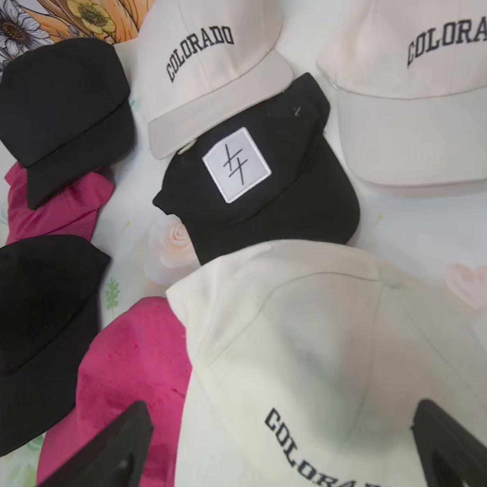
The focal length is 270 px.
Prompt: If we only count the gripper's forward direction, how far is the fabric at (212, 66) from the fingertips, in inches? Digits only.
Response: 11.4

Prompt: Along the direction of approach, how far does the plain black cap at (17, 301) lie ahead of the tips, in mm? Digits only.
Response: 183

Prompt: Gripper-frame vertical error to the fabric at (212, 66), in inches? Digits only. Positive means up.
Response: 5.0

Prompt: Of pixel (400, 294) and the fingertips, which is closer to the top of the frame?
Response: pixel (400, 294)

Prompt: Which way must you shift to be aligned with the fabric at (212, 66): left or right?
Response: left

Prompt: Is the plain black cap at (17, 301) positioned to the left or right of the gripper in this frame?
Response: left

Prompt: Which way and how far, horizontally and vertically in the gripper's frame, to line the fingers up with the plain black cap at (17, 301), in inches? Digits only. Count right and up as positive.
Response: [-11.6, -3.5]

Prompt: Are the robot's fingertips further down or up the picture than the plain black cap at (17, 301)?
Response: down

